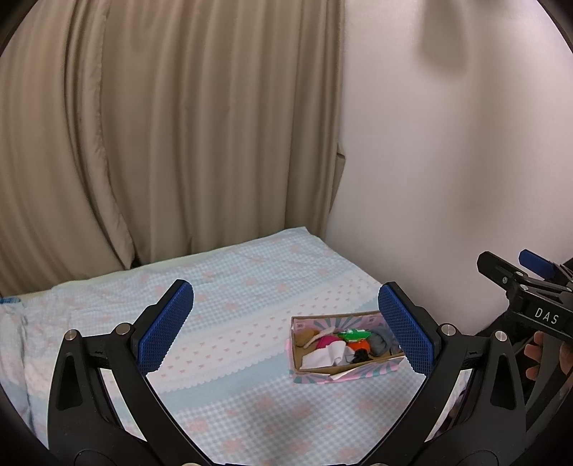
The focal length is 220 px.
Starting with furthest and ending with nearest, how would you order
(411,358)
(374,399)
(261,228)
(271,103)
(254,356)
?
(261,228)
(271,103)
(254,356)
(374,399)
(411,358)

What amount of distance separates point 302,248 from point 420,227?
1.758 feet

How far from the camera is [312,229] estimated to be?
1305 mm

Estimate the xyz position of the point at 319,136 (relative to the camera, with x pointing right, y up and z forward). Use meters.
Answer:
(0.171, 0.434, 1.056)

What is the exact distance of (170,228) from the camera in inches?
35.08

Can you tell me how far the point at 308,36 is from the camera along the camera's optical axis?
749mm

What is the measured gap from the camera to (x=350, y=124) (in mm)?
963

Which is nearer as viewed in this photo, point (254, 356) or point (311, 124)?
point (254, 356)

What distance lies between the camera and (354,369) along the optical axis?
1.468 feet

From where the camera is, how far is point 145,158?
0.718 meters

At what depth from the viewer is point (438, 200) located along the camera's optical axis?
681mm

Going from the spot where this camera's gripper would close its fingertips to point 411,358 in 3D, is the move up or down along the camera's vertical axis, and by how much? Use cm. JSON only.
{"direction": "down", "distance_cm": 2.1}

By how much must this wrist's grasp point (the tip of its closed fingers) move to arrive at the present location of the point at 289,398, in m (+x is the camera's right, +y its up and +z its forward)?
(0.010, -0.411, 0.302)

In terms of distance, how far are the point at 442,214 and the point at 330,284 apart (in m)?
0.519

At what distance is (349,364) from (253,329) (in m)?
0.315

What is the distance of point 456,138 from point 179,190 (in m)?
1.100

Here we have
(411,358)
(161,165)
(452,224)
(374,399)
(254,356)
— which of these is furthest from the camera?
(161,165)

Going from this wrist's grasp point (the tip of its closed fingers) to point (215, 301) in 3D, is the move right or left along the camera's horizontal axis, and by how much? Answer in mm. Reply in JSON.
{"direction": "left", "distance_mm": 249}

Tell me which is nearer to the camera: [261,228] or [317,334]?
[317,334]

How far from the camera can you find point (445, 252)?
684mm

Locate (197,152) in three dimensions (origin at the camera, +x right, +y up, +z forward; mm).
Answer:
(-362, 288, 824)

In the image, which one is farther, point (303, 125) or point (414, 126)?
point (303, 125)

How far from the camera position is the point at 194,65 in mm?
648

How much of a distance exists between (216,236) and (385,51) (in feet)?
3.840

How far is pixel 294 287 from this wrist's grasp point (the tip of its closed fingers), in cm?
72.6

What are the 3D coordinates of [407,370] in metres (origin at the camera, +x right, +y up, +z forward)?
(0.363, -0.442, 0.483)

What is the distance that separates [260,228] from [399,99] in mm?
911
